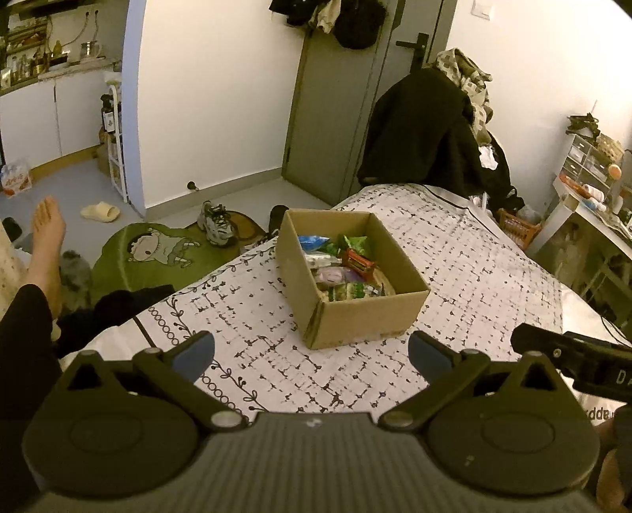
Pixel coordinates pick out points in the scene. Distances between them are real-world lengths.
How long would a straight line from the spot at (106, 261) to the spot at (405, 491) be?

126.2 cm

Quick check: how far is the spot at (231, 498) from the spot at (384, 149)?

87.5 cm

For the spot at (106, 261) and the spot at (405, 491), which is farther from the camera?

the spot at (106, 261)

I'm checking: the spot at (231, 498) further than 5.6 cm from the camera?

no

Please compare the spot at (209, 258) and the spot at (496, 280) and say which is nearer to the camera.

the spot at (496, 280)

